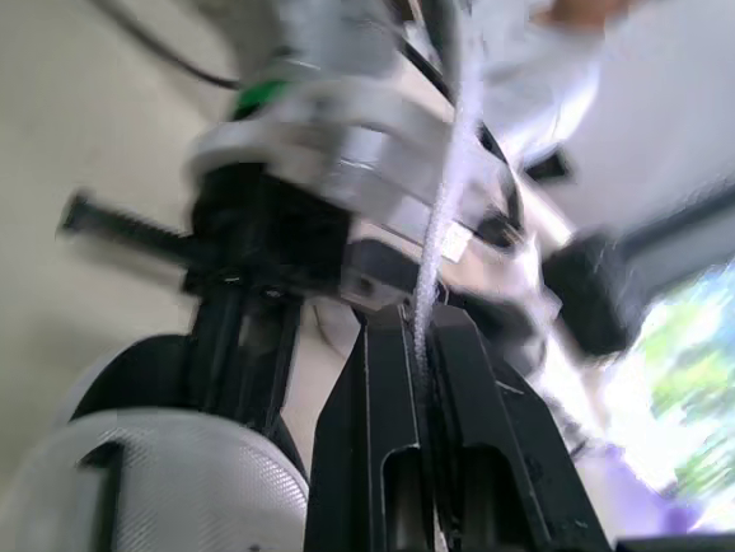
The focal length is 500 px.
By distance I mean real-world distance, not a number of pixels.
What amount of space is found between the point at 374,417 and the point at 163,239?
0.331 feet

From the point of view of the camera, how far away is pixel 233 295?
143mm

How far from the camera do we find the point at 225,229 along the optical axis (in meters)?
0.146

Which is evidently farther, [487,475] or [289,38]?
[289,38]

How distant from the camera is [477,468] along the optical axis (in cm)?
6.0

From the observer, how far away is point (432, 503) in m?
0.062

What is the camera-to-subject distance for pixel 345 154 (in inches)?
4.82

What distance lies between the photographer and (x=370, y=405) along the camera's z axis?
0.065m

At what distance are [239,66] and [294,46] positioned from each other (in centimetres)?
2.8

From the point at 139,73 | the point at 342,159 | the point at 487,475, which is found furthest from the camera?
the point at 139,73

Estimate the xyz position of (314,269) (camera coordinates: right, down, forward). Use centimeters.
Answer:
(-1.6, -0.2, 15.0)

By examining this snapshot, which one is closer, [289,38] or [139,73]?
[289,38]

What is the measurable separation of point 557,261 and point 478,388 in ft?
0.447

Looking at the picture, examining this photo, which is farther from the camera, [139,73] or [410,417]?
[139,73]

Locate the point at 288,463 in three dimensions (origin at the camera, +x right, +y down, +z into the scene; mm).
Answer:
(-18, 43, 112)

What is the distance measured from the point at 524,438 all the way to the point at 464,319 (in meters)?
0.023

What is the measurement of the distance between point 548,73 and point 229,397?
2.884ft

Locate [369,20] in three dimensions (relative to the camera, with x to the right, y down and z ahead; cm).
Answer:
(0.1, -9.0, 17.5)

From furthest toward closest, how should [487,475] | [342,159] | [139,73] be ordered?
[139,73]
[342,159]
[487,475]

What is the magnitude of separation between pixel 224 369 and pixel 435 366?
81mm

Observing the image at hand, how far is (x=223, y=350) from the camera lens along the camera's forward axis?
136mm

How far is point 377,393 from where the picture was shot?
67mm

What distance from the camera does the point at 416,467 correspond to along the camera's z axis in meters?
0.061
